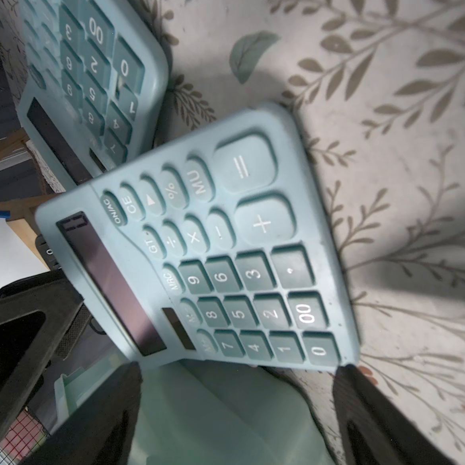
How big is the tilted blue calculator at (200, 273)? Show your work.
Physical size ≈ 11.6 cm
Edge pixels: (158, 148), (231, 362)
Size in the image = √((231 − 158)² + (362 − 148)²) = 226 px
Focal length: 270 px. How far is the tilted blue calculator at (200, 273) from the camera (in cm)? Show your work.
Depth = focal length × physical size ÷ size in the image = 270 × 11.6 ÷ 226 = 13.9 cm
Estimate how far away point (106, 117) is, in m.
0.15
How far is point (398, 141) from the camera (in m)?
0.07
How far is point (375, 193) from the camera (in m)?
0.08
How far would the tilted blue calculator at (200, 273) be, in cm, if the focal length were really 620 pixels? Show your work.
Depth = focal length × physical size ÷ size in the image = 620 × 11.6 ÷ 226 = 31.8 cm
